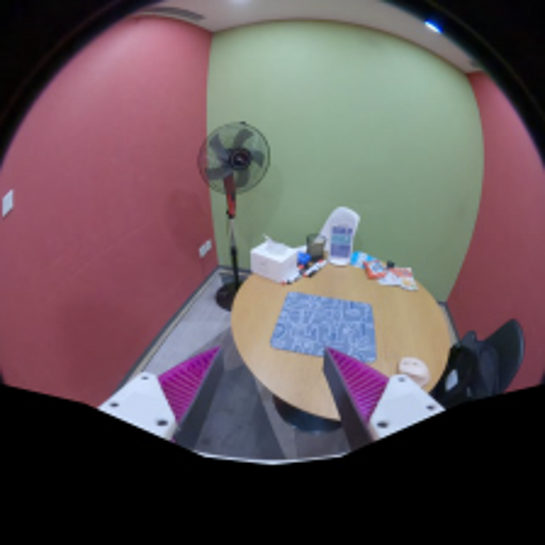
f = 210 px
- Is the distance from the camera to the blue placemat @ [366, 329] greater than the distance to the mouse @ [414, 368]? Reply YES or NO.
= YES
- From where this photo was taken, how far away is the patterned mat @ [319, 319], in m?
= 0.63
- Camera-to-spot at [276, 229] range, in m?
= 1.78
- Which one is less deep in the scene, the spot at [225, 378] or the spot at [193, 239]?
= spot at [225, 378]
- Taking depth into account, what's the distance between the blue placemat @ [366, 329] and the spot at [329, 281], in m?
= 0.27
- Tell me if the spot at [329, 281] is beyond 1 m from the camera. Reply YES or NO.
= NO
